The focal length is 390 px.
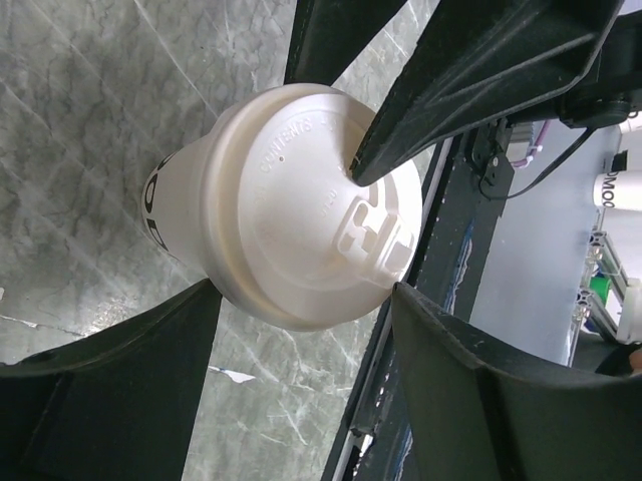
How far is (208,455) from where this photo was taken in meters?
0.246

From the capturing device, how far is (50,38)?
175 mm

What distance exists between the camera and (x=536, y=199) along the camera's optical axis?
0.551 meters

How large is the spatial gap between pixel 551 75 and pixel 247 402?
0.803 ft

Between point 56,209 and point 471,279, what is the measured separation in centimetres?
39.7

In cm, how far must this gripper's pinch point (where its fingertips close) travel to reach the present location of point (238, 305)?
3.2

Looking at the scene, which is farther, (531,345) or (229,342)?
(531,345)

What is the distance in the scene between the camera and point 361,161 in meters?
0.129

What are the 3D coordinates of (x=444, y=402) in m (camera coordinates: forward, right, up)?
(0.084, 0.027, -0.034)

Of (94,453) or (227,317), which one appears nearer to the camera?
(94,453)

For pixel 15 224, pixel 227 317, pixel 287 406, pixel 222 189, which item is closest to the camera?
pixel 222 189

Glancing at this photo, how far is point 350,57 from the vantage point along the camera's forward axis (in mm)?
150

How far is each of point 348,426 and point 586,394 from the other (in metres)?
0.325

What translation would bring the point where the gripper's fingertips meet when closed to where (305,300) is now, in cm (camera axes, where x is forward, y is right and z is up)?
(-2.2, 0.1, -0.1)

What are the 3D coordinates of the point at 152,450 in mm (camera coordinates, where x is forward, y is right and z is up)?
(91, -39, -49)

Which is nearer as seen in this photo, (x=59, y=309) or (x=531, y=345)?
(x=59, y=309)

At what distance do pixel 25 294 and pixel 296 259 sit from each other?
0.138 m

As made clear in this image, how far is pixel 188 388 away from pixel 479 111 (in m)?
0.126

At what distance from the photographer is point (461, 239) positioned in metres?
0.420

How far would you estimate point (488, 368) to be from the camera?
0.070 metres

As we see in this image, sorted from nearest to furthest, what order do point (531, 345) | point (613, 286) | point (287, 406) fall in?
point (287, 406), point (531, 345), point (613, 286)

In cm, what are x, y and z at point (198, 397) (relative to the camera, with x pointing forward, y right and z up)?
(12.6, -3.9, -5.0)

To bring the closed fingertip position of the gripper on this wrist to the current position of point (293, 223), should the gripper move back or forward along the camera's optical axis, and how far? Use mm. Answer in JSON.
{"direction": "back", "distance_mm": 25}

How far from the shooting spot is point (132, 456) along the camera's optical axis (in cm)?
8.2

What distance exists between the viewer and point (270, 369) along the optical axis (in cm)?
27.3

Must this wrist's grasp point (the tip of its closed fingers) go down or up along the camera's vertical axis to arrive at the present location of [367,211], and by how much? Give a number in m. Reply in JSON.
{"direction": "up", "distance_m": 0.029}

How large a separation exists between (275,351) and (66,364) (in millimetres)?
211
